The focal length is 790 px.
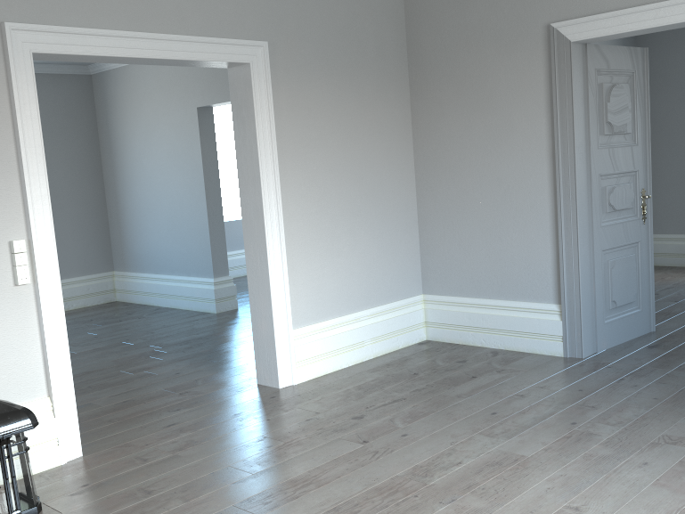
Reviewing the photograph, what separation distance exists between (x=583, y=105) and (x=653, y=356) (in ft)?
5.62

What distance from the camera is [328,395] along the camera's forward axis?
4.89 metres

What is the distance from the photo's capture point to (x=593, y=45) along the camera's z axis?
5204mm

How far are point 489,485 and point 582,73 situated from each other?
2.96m

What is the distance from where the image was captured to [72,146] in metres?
9.02

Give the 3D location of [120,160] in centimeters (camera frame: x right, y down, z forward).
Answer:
(-252, -109, 899)

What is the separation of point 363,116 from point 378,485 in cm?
297

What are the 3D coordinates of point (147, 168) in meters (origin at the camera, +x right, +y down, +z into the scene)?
(-2.13, -0.96, 8.64)

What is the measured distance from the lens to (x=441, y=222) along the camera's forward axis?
5964 mm

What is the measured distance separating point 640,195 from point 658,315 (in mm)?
1236

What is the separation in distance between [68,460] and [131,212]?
5244mm

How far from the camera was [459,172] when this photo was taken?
19.0ft

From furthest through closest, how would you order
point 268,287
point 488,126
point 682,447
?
point 488,126
point 268,287
point 682,447

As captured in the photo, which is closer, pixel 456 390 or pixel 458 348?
pixel 456 390

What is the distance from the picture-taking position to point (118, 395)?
17.2ft

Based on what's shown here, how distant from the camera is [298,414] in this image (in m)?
4.55

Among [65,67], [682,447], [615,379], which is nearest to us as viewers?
[682,447]

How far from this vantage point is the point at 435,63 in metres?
5.81

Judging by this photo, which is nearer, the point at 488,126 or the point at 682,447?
the point at 682,447

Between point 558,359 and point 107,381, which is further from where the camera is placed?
point 107,381

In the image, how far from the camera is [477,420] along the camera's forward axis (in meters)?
4.22

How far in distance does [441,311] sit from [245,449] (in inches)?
95.0

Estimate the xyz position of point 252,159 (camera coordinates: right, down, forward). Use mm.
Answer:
(-567, -611, 4990)
